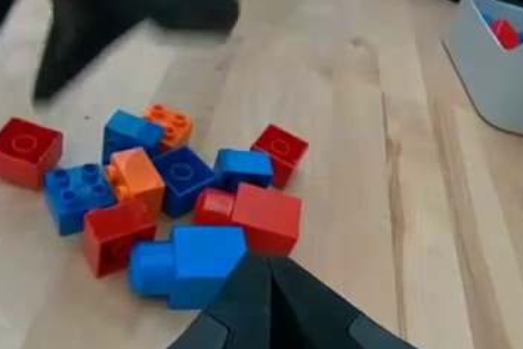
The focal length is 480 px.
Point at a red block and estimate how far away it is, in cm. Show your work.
Location: (25, 147)
Edges: (13, 182), (32, 123)
Size in the image = √((32 - 13)² + (182 - 123)²) = 62 px
Real size ≈ 3.7 cm
Depth = focal length · real size / size in the image = 480 · 3.7 / 62 = 28.6 cm
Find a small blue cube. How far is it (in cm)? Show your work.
Location: (241, 164)
Edges: (214, 170), (272, 170)
Size in the image = 272 - 214 = 58 px
Real size ≈ 3.5 cm
Depth = focal length · real size / size in the image = 480 · 3.5 / 58 = 29.0 cm
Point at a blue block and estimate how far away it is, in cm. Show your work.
Location: (77, 192)
Edges: (50, 207), (107, 185)
Size in the image = √((107 - 50)² + (207 - 185)²) = 61 px
Real size ≈ 3.2 cm
Depth = focal length · real size / size in the image = 480 · 3.2 / 61 = 25.2 cm
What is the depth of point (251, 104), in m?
0.383
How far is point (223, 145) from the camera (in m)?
0.341
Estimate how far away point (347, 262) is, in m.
0.296
